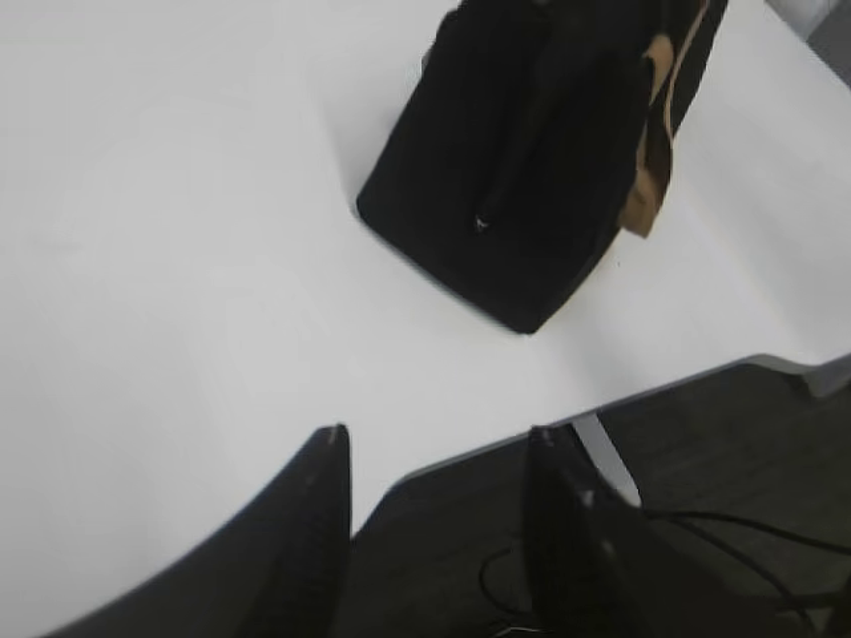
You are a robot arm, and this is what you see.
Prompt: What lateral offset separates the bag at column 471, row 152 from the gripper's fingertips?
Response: right by 1.9 centimetres

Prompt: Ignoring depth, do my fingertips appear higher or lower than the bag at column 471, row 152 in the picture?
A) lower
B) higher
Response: A)

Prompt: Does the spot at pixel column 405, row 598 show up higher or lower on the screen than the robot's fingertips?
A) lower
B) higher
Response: A)

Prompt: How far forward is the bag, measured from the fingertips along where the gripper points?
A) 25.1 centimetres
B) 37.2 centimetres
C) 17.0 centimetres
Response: A)

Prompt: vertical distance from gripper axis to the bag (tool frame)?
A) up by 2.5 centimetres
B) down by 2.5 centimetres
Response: A)

